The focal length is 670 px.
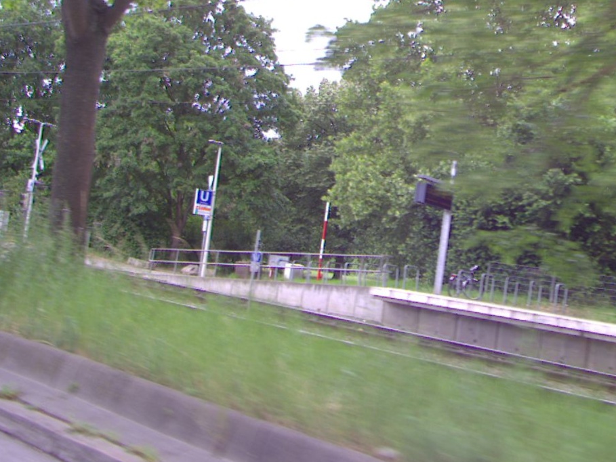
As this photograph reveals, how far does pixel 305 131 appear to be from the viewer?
46262 millimetres

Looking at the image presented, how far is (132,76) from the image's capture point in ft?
109

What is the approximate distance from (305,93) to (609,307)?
30.1 metres

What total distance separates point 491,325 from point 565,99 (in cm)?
1219

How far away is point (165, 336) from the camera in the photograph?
5.55 m

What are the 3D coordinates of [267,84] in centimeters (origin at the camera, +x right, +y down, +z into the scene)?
(-198, -757, 3692)

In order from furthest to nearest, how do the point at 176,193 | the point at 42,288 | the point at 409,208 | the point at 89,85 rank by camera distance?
the point at 176,193 > the point at 409,208 > the point at 89,85 > the point at 42,288

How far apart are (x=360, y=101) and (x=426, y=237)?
10.4 meters

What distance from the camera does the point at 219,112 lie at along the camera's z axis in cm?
3736

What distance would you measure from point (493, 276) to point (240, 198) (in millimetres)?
19535

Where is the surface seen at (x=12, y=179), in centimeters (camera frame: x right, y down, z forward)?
(-1529, -258, 3869)

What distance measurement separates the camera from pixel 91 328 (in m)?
5.27

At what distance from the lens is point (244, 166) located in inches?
1369

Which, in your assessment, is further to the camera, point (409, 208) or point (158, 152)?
point (158, 152)

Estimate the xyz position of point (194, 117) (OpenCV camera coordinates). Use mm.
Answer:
(-5377, -5376, 34678)

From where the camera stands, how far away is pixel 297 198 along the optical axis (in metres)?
48.8

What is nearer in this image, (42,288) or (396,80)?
(396,80)

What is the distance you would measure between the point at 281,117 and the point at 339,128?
32.4 feet

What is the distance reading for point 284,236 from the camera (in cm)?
4385

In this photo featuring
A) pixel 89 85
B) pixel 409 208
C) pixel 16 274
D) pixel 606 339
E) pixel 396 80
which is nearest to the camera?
pixel 396 80

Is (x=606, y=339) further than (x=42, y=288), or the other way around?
(x=606, y=339)

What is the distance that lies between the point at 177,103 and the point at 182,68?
714 cm

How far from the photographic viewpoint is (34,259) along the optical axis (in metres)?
6.94
